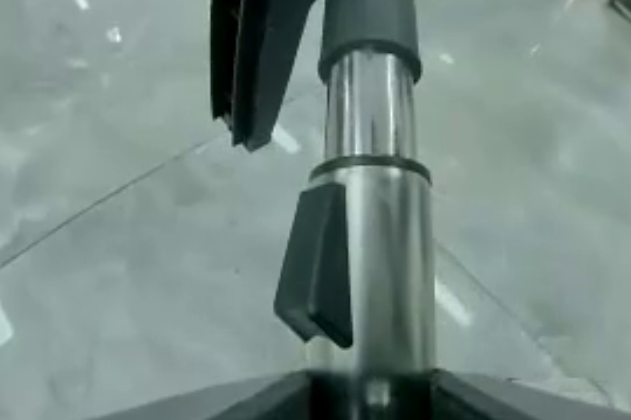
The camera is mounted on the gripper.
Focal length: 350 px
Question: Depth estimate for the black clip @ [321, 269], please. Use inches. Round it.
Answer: Approx. 4 in

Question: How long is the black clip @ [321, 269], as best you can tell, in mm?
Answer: Approx. 44 mm

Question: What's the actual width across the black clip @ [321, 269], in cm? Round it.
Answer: Approx. 2 cm

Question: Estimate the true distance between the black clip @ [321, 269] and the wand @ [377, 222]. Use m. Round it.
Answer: Approx. 0.02 m

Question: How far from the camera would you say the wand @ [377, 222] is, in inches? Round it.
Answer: Approx. 4 in

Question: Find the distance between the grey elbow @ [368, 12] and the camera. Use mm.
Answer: Approx. 112 mm

